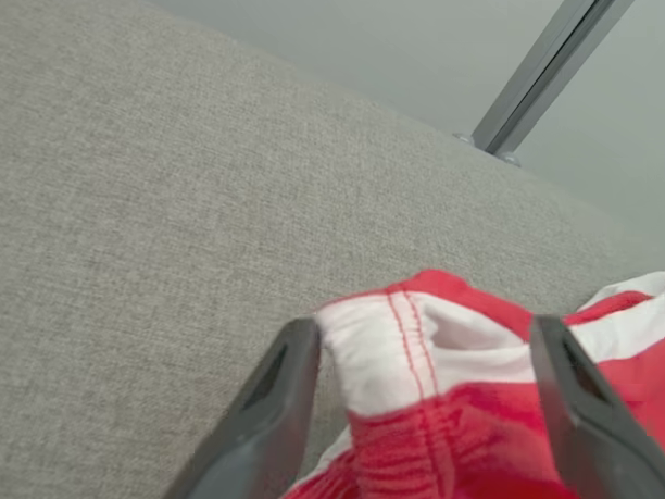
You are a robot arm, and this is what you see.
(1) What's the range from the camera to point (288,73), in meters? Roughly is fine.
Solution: ~0.30 m.
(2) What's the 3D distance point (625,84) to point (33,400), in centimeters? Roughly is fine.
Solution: ~63 cm.
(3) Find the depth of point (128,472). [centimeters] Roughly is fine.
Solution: ~13 cm.
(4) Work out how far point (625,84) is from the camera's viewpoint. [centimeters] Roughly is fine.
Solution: ~57 cm.
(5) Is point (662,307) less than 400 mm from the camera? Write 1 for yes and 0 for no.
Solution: 1
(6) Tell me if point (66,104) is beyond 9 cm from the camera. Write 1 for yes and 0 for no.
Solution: 1
